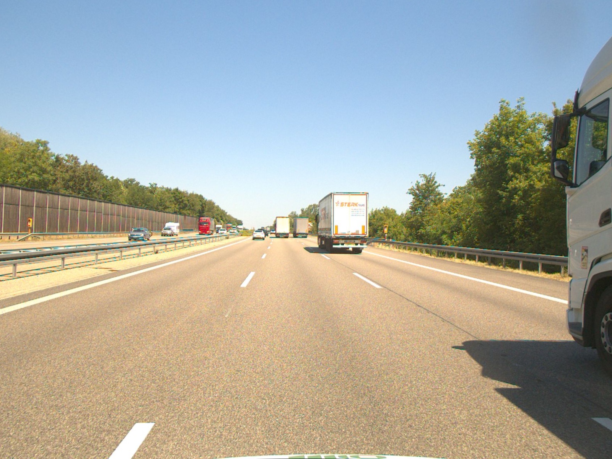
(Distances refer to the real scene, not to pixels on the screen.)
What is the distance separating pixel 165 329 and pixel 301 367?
3190mm

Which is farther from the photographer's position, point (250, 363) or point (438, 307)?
point (438, 307)

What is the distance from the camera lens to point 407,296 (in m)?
14.5

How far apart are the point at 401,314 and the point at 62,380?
21.9 feet

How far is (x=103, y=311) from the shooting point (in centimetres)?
1114

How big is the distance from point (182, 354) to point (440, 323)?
4638 mm

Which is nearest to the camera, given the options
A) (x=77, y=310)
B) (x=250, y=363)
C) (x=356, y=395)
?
(x=356, y=395)

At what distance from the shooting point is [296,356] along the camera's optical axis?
7.45 metres

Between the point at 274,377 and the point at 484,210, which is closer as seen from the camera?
the point at 274,377

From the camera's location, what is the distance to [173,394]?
5.76 metres

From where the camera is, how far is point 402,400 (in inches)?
220

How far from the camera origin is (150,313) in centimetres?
1123

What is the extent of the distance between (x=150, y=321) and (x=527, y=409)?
6.59 m

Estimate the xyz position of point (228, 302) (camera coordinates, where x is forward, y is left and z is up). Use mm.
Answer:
(12962, 1632, -1462)

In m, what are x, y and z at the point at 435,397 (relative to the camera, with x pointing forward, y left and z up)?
(5.71, -1.20, -1.48)

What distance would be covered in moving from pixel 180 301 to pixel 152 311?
1.55 meters

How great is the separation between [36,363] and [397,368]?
13.4 feet

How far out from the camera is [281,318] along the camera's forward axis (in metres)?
10.8

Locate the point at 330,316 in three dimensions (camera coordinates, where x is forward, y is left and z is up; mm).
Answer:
(11115, -440, -1482)

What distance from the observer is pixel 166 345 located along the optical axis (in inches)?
320

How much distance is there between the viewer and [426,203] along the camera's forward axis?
62175 mm

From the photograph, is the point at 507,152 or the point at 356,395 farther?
the point at 507,152

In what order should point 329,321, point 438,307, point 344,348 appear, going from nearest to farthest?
point 344,348, point 329,321, point 438,307
